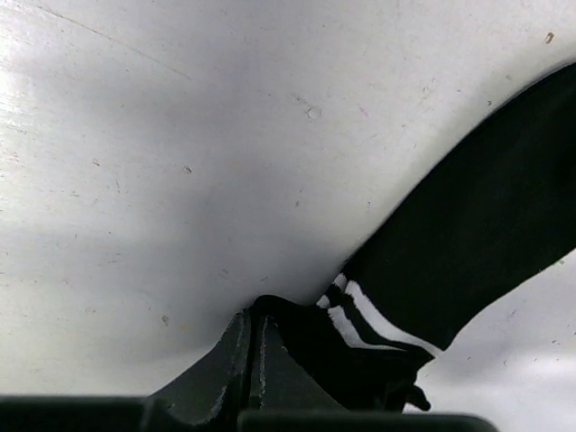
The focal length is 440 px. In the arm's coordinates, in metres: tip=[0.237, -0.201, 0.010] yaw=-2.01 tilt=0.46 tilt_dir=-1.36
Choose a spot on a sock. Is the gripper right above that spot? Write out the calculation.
Sock: at (541, 174)
Spot straight below the gripper: (253, 315)
Gap right in the image ≈ 0.102 m
Gap up in the image ≈ 0.042 m
Image right, in the arm's axes = (cos(yaw), sin(yaw)) = (cos(-2.01), sin(-2.01)) = (-0.425, -0.905)
Image up, in the arm's axes = (-sin(yaw), cos(yaw)) = (0.905, -0.425)
Move = gap right × image right + gap up × image up = 0.102 × (-0.425, -0.905) + 0.042 × (0.905, -0.425) = (-0.005, -0.110) m
New position = tip + move = (0.237, -0.201) + (-0.005, -0.110) = (0.232, -0.311) m
Length of the move = √((-0.005)² + (-0.110)²) = 0.110 m
Lined up (within 0.02 m)? 0.110 ≥ 0.02, so no
